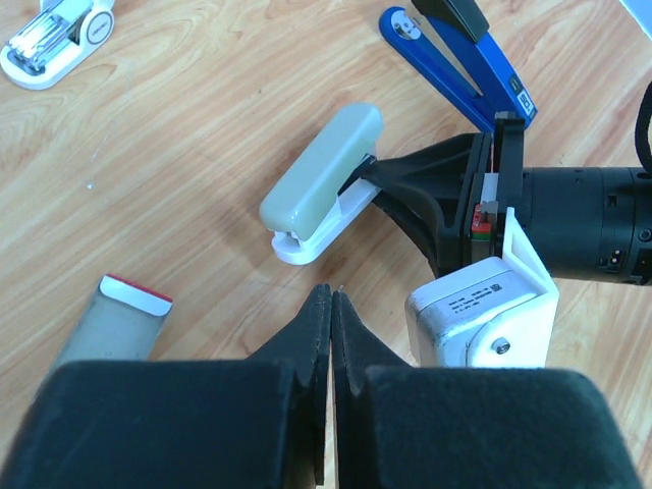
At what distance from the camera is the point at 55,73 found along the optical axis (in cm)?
22.7

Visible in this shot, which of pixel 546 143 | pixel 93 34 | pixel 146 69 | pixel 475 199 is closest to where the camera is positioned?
pixel 475 199

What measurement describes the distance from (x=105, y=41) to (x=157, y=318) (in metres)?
0.18

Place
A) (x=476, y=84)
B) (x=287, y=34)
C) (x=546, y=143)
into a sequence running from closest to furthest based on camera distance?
1. (x=287, y=34)
2. (x=476, y=84)
3. (x=546, y=143)

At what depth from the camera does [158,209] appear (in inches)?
9.37

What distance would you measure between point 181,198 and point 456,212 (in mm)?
163

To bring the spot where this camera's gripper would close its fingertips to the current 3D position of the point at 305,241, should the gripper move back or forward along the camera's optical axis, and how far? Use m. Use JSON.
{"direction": "forward", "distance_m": 0.069}

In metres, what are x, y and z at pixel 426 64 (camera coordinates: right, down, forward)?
(0.079, -0.154, 0.333)

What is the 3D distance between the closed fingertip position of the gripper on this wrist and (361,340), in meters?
0.06

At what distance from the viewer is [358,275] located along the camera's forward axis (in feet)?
0.90

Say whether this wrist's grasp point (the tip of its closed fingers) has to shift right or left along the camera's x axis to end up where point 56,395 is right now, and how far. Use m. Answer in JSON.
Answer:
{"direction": "left", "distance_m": 0.022}

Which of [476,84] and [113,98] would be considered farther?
[476,84]

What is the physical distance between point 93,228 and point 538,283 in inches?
8.86

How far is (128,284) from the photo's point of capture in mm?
215

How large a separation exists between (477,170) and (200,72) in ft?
0.63

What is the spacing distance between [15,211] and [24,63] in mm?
83

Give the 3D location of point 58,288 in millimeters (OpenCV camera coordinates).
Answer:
(-147, 22, 211)

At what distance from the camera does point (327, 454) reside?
0.363ft

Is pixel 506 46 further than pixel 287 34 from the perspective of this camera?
Yes

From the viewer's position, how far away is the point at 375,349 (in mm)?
88

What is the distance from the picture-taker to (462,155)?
22.5 centimetres

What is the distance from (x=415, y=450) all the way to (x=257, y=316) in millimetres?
223

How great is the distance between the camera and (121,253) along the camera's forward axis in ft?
0.74

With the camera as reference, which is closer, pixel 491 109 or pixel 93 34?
pixel 93 34

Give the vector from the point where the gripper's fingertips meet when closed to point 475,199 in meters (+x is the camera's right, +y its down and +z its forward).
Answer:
(0.067, -0.041, 0.033)

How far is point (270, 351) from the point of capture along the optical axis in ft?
0.28

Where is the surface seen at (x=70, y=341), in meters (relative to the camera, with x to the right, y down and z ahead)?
(-0.136, 0.049, 0.204)
